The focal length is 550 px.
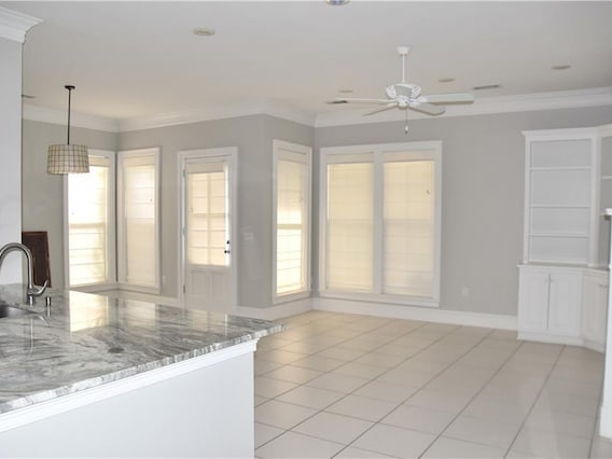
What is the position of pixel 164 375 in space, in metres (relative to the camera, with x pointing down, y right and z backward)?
(0.54, -0.52, -2.02)

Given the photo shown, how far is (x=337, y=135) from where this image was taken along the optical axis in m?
7.68

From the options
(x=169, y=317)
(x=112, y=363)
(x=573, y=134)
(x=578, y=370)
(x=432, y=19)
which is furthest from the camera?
(x=573, y=134)

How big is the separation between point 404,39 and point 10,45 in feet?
9.49

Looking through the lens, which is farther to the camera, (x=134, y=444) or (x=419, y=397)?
(x=419, y=397)

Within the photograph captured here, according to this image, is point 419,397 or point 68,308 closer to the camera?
point 68,308

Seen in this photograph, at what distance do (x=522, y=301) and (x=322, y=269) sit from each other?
271 cm

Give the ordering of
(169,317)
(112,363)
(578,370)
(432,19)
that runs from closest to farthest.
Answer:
(112,363) → (169,317) → (432,19) → (578,370)

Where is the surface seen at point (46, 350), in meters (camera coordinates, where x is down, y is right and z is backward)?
(0.45, -0.97, -2.05)

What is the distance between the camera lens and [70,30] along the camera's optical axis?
13.6ft

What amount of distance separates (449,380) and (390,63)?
2847 millimetres

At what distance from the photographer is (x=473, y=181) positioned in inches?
268

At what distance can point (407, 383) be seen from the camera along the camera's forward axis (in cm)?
461

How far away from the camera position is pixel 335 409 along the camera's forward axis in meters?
3.98

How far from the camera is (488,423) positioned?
3737mm

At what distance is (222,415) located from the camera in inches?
89.1

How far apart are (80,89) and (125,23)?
2.47m

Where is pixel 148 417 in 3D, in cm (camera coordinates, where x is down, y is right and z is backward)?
(67, -57, -197)

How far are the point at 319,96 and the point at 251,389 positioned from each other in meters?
4.71

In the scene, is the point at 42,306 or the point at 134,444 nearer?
the point at 134,444

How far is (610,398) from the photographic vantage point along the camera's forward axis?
137 inches

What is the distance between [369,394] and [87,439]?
2.85 metres

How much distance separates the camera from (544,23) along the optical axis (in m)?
4.03
